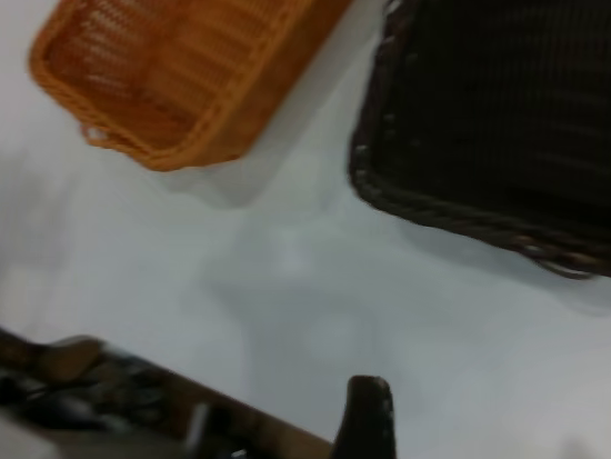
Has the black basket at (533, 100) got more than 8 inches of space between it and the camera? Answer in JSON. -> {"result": true}
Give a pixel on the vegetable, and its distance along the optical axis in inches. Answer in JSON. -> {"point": null, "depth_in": null}
